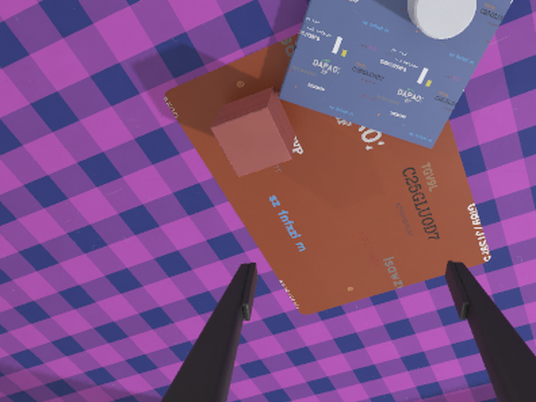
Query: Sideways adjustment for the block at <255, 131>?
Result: left by 5.8 centimeters
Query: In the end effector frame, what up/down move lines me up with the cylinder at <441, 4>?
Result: up by 7.9 centimeters
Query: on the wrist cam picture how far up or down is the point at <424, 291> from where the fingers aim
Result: down by 20.6 centimeters
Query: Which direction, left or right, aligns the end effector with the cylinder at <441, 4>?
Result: right
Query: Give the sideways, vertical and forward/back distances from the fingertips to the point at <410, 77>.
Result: right by 5.4 centimeters; up by 2.4 centimeters; forward by 16.7 centimeters
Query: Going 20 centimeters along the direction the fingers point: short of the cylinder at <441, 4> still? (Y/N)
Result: N
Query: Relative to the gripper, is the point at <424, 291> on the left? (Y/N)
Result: N
